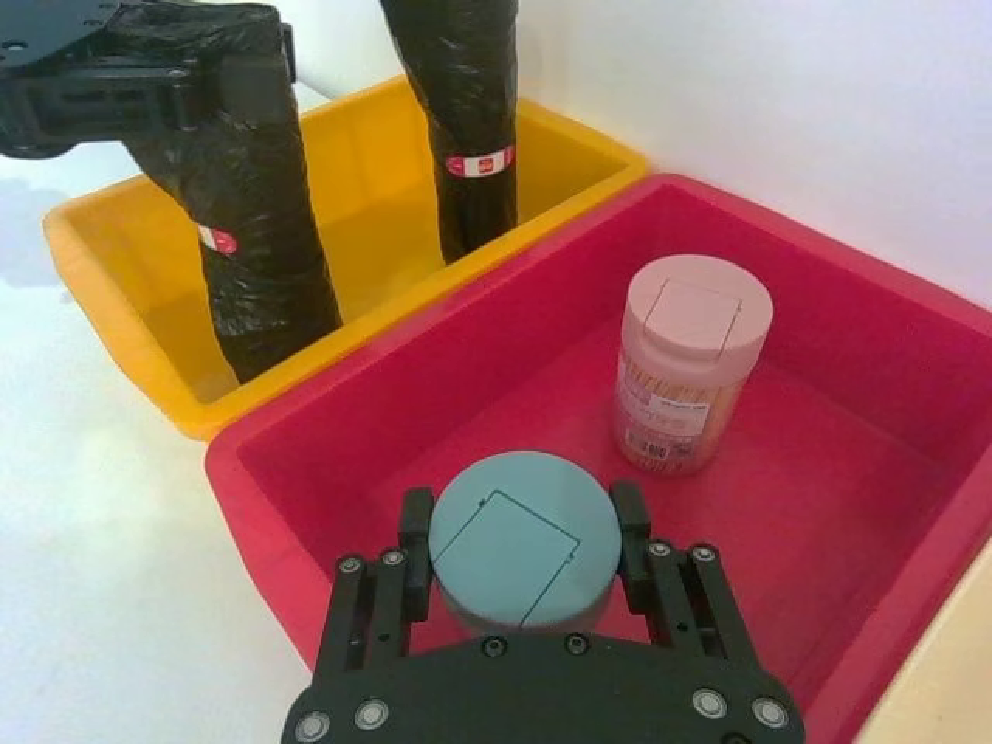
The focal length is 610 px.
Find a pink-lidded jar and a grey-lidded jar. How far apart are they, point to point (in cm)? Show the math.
Pink-lidded jar: at (688, 358), depth ≈ 20.0 cm
Grey-lidded jar: at (521, 540), depth ≈ 14.4 cm
Offset in the image plane ≈ 7.2 cm
Depth offset = 20.0 − 14.4 = 5.6 cm
Distance = √(offset in the image plane² + depth offset²) = √(7.2² + 5.6²) = 9.1 cm
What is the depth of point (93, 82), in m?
0.165
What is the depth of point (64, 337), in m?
0.324
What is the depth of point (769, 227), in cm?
26.0
